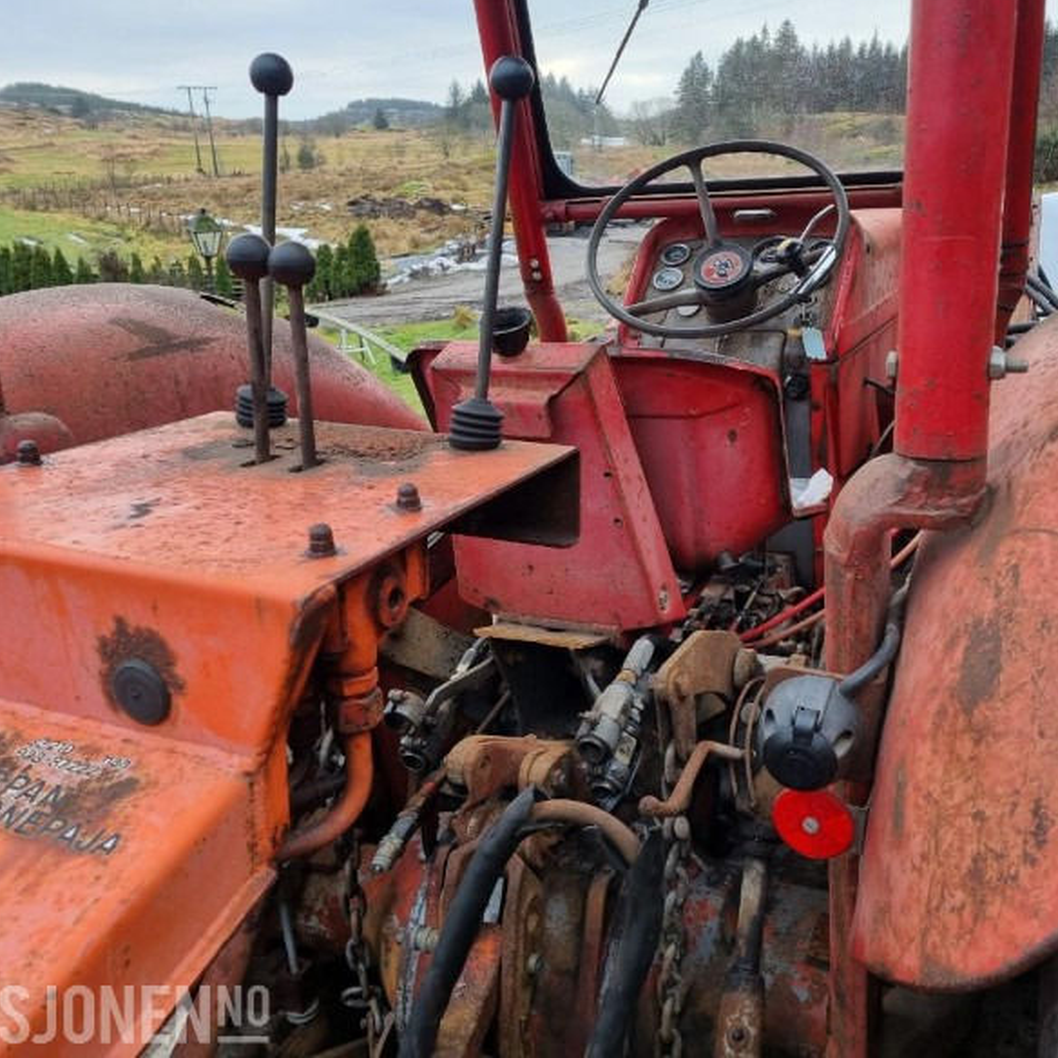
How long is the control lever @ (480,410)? 0.45 m
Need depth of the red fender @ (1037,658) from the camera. 1.24 m
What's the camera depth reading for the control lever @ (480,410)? 1.65 m
